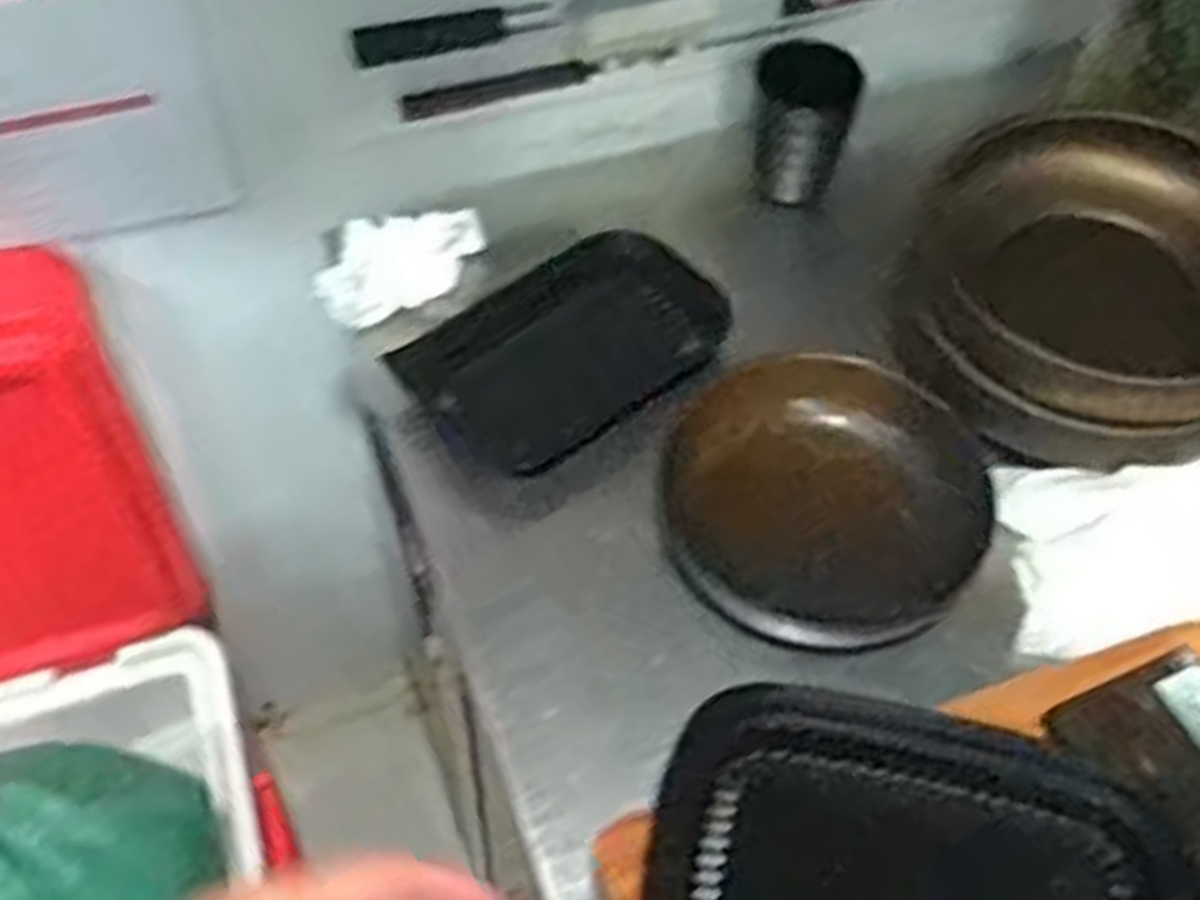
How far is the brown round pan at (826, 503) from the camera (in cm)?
81.1
